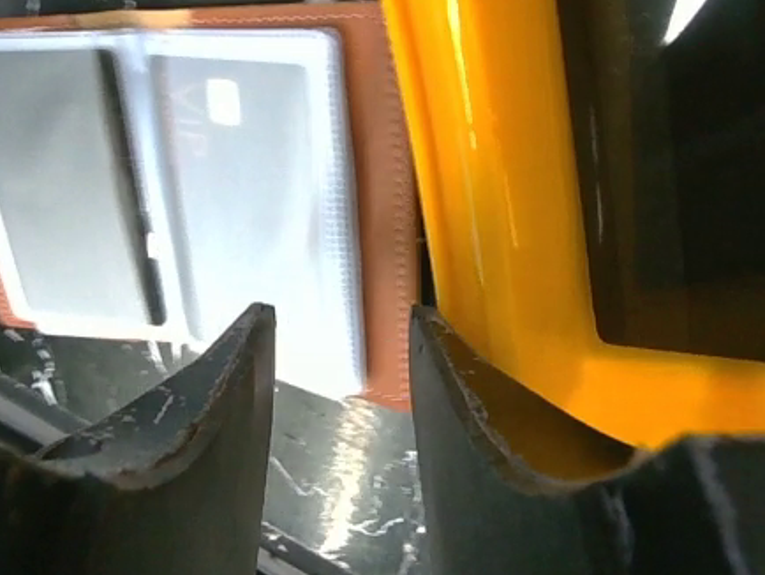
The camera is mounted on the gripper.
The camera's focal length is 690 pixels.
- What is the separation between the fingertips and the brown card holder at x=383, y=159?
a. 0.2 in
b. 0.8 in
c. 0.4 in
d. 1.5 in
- d. 1.5 in
